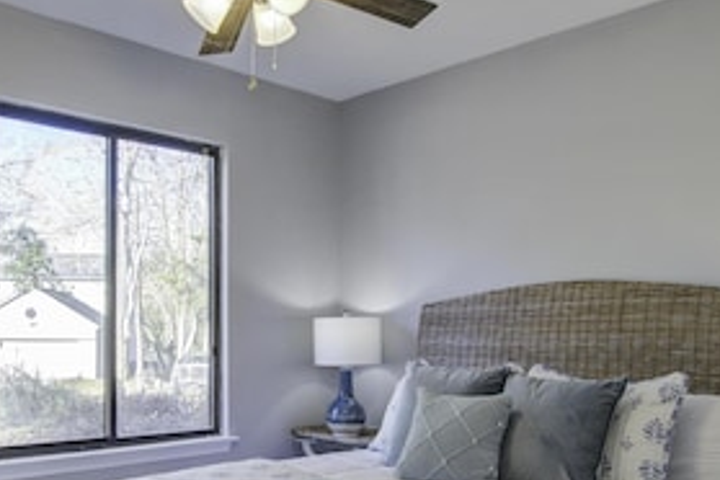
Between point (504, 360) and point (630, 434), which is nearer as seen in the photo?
point (630, 434)

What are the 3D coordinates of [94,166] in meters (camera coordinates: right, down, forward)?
(-1.33, -0.35, 3.76)

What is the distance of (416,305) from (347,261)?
2.03ft

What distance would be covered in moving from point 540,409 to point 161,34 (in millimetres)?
2495

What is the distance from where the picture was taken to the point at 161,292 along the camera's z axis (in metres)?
3.95

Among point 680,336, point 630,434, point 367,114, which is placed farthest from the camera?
point 367,114

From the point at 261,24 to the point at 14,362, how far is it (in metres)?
1.99

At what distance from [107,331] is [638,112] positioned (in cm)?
269

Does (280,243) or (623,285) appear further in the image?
(280,243)

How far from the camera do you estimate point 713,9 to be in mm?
3391

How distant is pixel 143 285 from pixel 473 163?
1855 millimetres

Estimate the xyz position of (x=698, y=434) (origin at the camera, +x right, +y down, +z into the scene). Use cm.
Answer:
(123, 72, 280)

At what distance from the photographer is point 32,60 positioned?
3.47 meters

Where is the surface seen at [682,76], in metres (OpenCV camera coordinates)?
(1.35, -0.67, 3.45)

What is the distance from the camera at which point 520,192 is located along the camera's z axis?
12.9 feet

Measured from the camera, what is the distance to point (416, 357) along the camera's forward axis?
416 cm

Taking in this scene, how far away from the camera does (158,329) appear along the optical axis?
3911 millimetres

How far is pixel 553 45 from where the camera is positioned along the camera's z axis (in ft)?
12.8

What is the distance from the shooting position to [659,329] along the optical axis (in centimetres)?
328

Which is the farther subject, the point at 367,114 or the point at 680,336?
the point at 367,114

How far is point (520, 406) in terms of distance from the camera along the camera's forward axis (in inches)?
109

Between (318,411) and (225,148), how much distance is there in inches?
65.2

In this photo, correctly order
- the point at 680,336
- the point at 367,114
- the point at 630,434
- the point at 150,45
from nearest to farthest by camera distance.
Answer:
the point at 630,434
the point at 680,336
the point at 150,45
the point at 367,114
